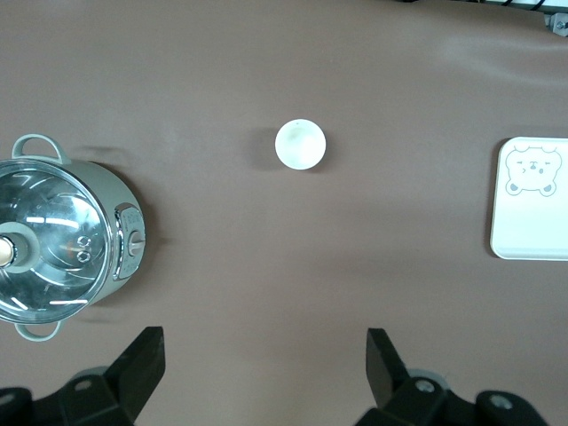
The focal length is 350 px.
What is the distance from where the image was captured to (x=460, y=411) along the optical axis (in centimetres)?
10.0

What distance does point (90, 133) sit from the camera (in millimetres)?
604

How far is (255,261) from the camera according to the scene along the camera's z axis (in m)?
0.632

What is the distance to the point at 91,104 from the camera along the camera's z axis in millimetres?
599

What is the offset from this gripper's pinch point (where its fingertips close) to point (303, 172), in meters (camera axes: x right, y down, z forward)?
(0.041, -0.141, 0.452)

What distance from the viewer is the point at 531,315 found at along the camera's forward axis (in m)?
0.649

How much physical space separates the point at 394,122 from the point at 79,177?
0.515m

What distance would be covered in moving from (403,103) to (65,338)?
0.760 m

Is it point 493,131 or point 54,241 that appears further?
point 493,131

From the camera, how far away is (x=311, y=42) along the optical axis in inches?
23.35

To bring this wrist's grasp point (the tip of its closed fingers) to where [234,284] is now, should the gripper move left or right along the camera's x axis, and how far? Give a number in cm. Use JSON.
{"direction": "left", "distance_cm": 8.6}

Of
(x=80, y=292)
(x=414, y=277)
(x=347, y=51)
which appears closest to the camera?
(x=80, y=292)

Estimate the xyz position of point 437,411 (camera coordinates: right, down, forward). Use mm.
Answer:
(42, 54, 94)

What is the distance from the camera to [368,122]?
609 mm

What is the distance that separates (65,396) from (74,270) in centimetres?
55.2

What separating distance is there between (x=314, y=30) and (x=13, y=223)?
546 millimetres

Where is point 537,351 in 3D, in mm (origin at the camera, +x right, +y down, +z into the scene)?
(482, 260, 657)

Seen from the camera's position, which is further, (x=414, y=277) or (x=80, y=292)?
(x=414, y=277)

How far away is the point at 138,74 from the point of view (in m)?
0.595

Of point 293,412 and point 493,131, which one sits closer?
point 493,131

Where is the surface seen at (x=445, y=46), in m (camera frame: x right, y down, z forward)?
(0.277, -0.298, 0.596)

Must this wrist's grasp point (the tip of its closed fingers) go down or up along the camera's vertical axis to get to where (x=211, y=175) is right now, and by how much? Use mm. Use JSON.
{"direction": "up", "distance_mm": 137}

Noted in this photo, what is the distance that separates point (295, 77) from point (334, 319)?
445 mm

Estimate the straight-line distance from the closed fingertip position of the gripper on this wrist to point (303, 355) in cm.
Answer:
52.9

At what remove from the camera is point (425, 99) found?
1.986 feet

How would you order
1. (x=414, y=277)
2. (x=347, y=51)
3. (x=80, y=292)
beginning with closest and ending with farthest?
(x=80, y=292) < (x=347, y=51) < (x=414, y=277)

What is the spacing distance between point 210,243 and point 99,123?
11.32 inches
